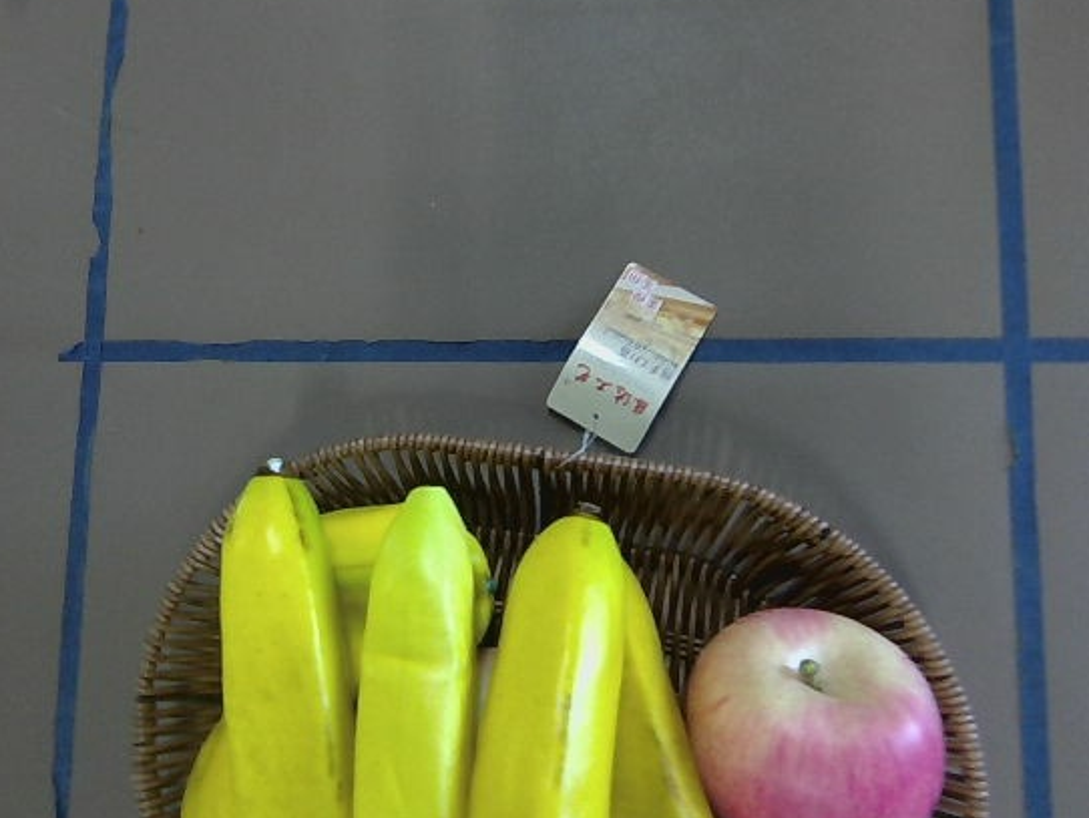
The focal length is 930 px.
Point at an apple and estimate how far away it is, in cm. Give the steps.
Location: (816, 722)
Opposite edges: (688, 722), (941, 722)
Span in the image = 941 - 688 = 253 px
Real span ≈ 7.9 cm
Depth = focal length * real span / span in the image = 930 * 7.9 / 253 = 29.0 cm
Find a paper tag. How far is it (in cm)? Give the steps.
Location: (645, 330)
Opposite edges: (587, 428), (673, 283)
Span in the image = sqrt((673 - 587)^2 + (428 - 283)^2) = 169 px
Real span ≈ 7.2 cm
Depth = focal length * real span / span in the image = 930 * 7.2 / 169 = 39.6 cm
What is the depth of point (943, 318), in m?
0.376
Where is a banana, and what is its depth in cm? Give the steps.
Location: (547, 728)
Opposite edges: (493, 673), (620, 683)
Span in the image = sqrt((620 - 493)^2 + (683 - 673)^2) = 127 px
Real span ≈ 3.9 cm
Depth = focal length * real span / span in the image = 930 * 3.9 / 127 = 28.6 cm
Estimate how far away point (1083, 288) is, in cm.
36.9
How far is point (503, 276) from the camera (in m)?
0.408
